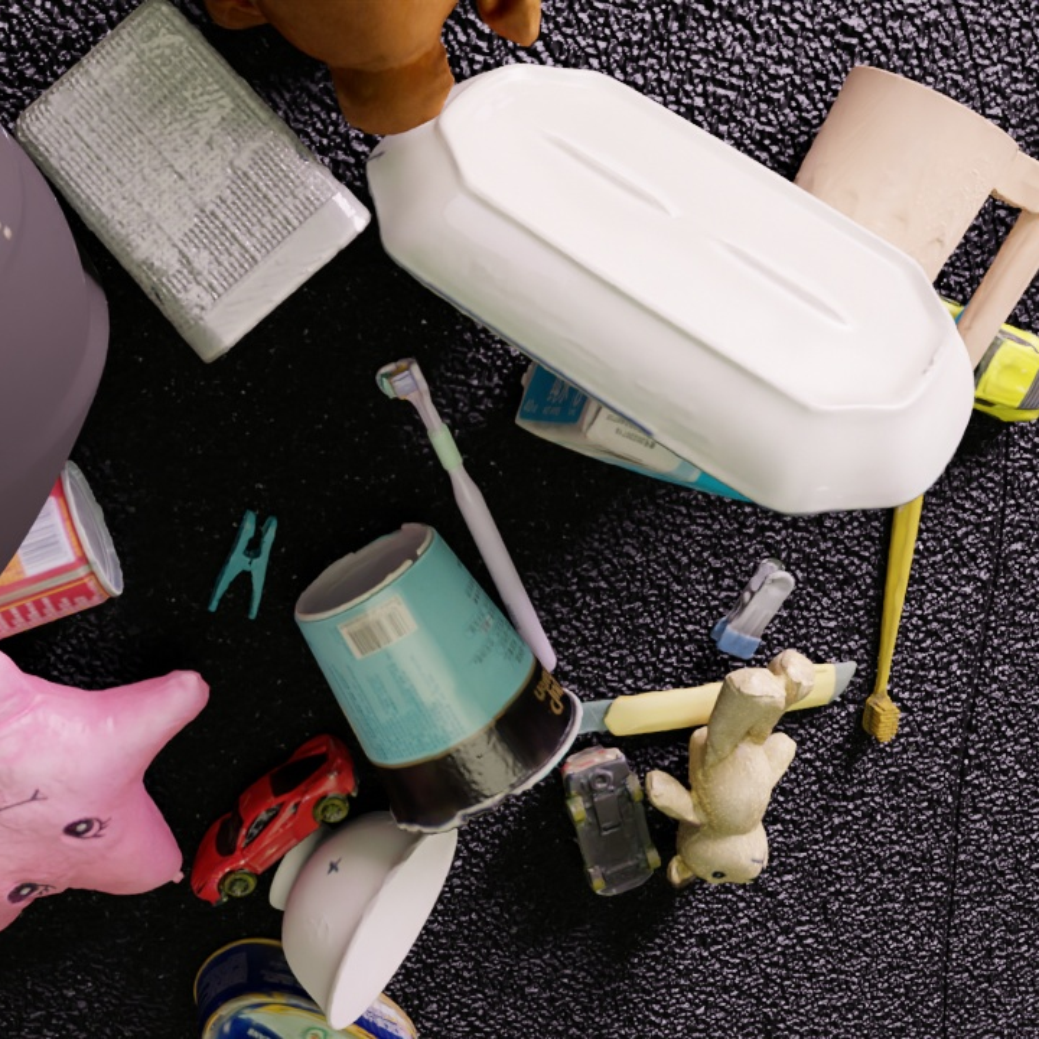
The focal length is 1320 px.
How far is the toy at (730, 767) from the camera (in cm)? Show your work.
Endpoints: (784, 650), (721, 882)
Physical size ≈ 13.0 cm
Apparent size = √((784 - 721)² + (882 - 650)²) = 240 px
Distance from the camera = focal length × physical size / apparent size = 1320 × 13.0 / 240 = 71.5 cm
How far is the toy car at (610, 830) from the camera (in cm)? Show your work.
Endpoints: (590, 747), (632, 889)
Physical size ≈ 8.3 cm
Apparent size = √((632 - 590)² + (889 - 747)²) = 148 px
Distance from the camera = focal length × physical size / apparent size = 1320 × 8.3 / 148 = 74.0 cm
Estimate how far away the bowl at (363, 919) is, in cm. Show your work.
Endpoints: (440, 832), (335, 1028)
Physical size ≈ 11.5 cm
Apparent size = √((440 - 335)² + (1028 - 832)²) = 222 px
Distance from the camera = focal length × physical size / apparent size = 1320 × 11.5 / 222 = 68.4 cm
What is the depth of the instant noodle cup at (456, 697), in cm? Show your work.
Endpoints: (377, 538), (519, 794)
Physical size ≈ 14.2 cm
Apparent size = √((519 - 377)² + (794 - 538)²) = 293 px
Distance from the camera = focal length × physical size / apparent size = 1320 × 14.2 / 293 = 64.0 cm
